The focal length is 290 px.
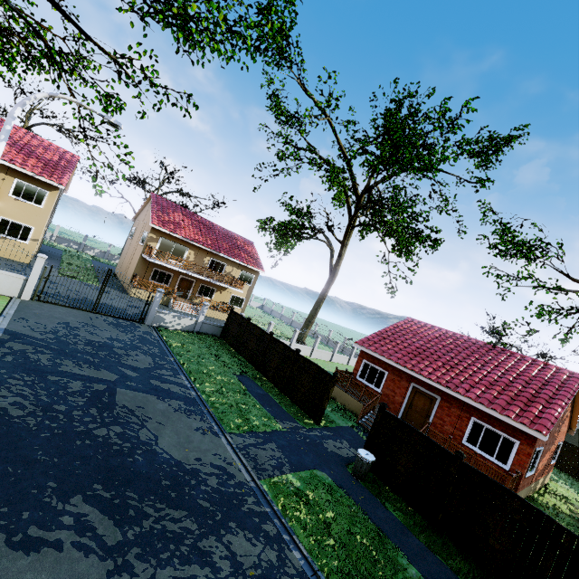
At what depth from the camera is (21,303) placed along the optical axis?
14.7 metres

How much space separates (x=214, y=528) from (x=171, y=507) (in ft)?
3.61

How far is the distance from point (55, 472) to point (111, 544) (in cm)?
218

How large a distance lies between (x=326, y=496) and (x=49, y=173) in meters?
28.5

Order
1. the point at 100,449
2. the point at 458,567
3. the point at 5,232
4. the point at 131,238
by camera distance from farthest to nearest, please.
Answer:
1. the point at 131,238
2. the point at 5,232
3. the point at 458,567
4. the point at 100,449

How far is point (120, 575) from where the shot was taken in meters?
4.92

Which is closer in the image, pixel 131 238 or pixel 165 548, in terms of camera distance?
pixel 165 548

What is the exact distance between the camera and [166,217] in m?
28.9

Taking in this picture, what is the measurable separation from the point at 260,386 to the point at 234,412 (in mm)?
3962

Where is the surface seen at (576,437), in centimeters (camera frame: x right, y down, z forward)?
(4080, 2101, 4112)

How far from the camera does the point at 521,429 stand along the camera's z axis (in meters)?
12.7

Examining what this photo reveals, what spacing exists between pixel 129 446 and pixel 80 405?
7.47 feet

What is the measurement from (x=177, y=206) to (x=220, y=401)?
86.7 feet

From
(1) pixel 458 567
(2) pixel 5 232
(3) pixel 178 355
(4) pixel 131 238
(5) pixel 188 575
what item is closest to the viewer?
(5) pixel 188 575

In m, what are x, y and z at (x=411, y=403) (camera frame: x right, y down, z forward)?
(7.16, 6.73, 17.03)

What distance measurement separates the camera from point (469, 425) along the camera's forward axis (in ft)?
48.0

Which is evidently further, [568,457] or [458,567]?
[568,457]

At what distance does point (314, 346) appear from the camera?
96.4ft

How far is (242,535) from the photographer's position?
21.7 ft

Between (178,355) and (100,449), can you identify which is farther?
(178,355)

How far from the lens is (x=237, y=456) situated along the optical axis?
30.8ft

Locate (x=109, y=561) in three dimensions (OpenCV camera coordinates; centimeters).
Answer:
(-314, 476, 507)

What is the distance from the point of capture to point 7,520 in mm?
5074
